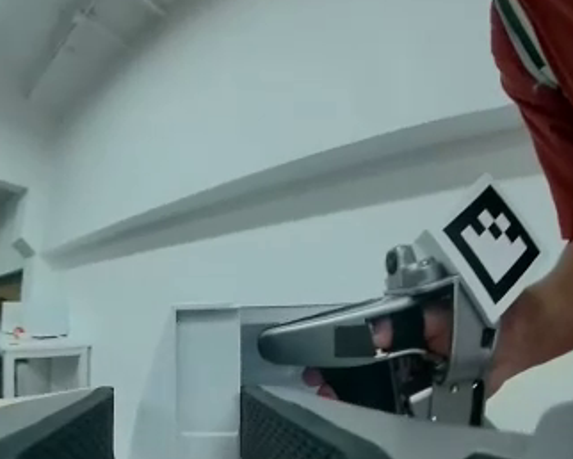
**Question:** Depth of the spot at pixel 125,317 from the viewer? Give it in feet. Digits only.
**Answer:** 4.2

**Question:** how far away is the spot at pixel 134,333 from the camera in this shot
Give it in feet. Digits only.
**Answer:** 4.0

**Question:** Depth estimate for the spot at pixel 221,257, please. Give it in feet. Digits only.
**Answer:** 3.7

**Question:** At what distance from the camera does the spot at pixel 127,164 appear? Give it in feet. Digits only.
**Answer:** 4.3

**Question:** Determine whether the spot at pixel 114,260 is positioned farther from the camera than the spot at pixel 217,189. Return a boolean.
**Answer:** True

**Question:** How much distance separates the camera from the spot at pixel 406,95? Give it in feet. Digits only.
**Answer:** 2.7

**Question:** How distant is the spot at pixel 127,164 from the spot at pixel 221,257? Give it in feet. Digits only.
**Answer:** 2.6

